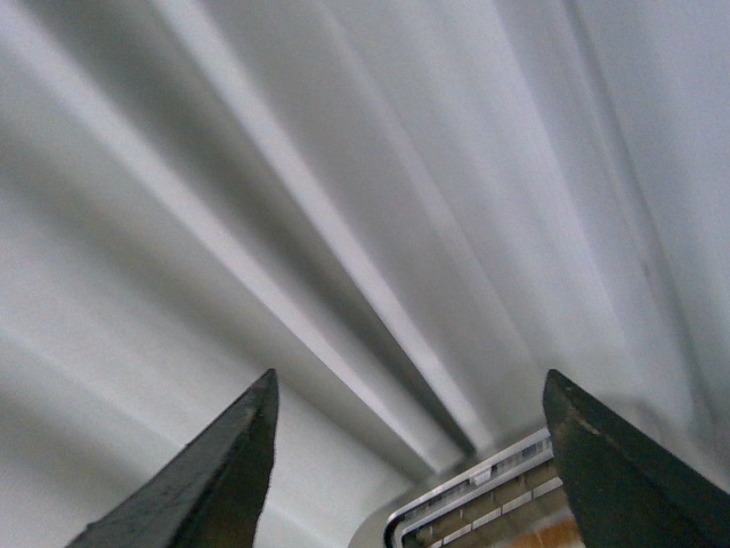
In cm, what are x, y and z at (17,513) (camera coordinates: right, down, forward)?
(-26.2, 17.6, 34.0)

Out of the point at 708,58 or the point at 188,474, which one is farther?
the point at 708,58

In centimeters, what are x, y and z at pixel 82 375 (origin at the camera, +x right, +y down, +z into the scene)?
(-19.2, 6.5, 30.5)

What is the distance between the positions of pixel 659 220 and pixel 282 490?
15.21 inches

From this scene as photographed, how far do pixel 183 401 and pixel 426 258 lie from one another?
8.03 inches

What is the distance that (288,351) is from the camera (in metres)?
0.35

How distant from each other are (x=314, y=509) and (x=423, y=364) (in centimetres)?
15.9

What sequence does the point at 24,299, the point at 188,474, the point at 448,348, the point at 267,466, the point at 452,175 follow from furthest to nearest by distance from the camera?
the point at 448,348 → the point at 452,175 → the point at 24,299 → the point at 267,466 → the point at 188,474

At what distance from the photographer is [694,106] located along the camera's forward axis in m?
0.32

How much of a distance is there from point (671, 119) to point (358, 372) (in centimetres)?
29.8

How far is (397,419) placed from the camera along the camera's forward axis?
37.2 cm

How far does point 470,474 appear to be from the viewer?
32.6cm

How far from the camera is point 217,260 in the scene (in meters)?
0.30

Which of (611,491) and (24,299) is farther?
(24,299)

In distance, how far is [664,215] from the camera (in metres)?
0.38

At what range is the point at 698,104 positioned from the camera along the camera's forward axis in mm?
318

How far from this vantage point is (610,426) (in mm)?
79

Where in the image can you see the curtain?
[341, 170]
